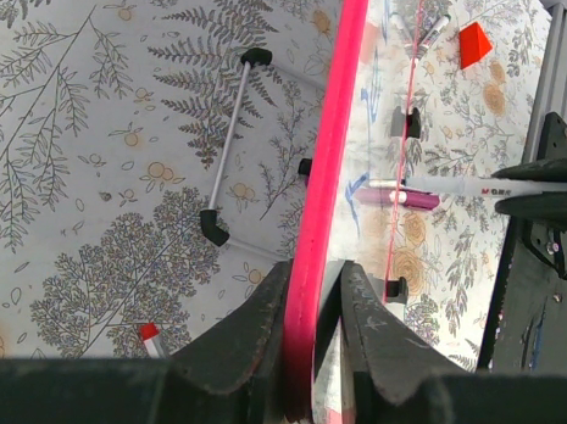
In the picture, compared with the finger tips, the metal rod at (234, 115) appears higher.
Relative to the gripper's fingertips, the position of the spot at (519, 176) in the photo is higher.
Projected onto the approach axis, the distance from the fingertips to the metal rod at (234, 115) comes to 21.2 cm.
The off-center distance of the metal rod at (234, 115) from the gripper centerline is 6.1 cm left.
